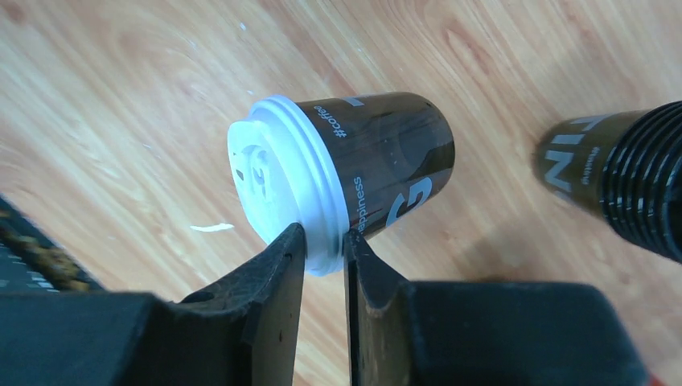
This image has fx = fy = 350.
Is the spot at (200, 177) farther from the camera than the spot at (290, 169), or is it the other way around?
the spot at (200, 177)
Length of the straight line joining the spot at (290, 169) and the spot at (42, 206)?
roughly 271 millimeters
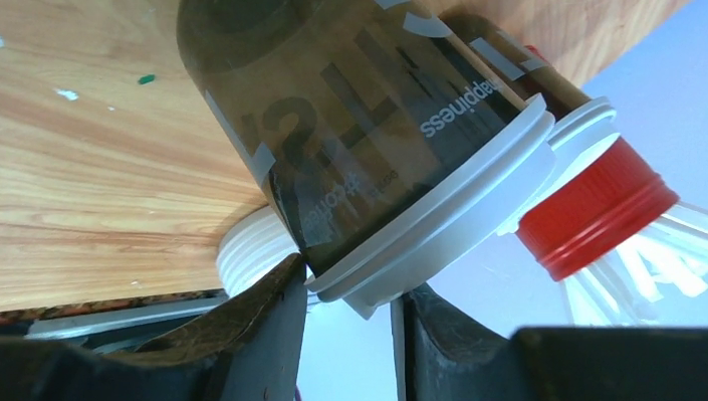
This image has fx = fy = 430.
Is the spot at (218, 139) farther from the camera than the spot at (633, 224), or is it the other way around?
the spot at (633, 224)
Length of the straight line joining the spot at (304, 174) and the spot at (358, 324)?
roughly 584 millimeters
